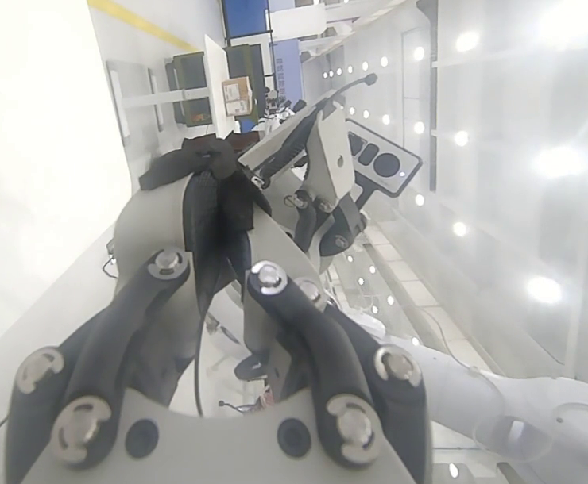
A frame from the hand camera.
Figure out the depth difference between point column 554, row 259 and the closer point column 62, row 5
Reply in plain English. 4.24 m farther.
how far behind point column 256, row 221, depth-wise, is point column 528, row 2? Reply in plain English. Close to 4.22 m.
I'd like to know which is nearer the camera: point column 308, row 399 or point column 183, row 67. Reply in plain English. Looks like point column 308, row 399.
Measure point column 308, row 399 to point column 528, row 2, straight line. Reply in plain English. approx 5.80 m
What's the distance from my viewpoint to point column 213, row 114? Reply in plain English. It's roughly 1.83 m from the lens.
